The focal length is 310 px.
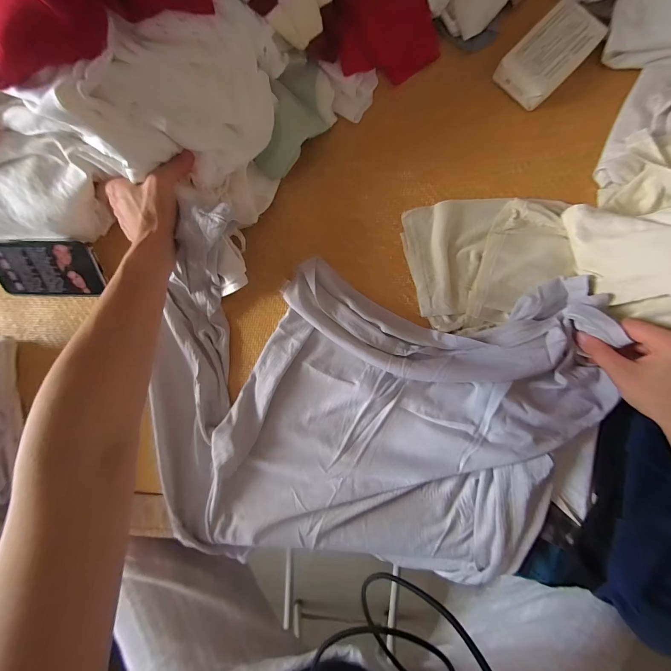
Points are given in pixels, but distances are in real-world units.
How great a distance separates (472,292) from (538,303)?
0.071 meters

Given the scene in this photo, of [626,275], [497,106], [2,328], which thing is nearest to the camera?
[626,275]

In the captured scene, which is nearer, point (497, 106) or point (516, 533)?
point (516, 533)

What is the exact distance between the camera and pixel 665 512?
0.311m

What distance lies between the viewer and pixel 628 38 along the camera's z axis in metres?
0.346

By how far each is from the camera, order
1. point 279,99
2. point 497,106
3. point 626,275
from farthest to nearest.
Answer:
point 497,106 → point 279,99 → point 626,275

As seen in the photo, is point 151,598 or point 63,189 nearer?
point 63,189

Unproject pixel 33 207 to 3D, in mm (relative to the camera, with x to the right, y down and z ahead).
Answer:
(-331, -140, 336)

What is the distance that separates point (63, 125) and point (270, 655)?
65.4 cm

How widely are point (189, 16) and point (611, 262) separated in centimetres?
46.1

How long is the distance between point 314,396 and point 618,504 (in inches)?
13.90

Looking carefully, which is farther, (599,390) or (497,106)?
(497,106)

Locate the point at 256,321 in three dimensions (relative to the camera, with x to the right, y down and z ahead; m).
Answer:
(-0.102, -0.019, 0.399)

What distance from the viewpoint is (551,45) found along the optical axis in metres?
0.345

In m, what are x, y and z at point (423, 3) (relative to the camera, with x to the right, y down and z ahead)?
(0.100, -0.380, 0.351)

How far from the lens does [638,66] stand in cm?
35.9

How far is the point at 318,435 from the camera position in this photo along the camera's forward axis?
39.2 centimetres

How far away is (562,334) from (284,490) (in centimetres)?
37.3

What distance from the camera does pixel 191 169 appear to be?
1.130 ft

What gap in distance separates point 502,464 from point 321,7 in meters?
0.526

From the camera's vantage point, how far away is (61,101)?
251mm

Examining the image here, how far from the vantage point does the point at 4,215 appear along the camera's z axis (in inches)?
13.57

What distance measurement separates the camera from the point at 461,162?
0.394 metres
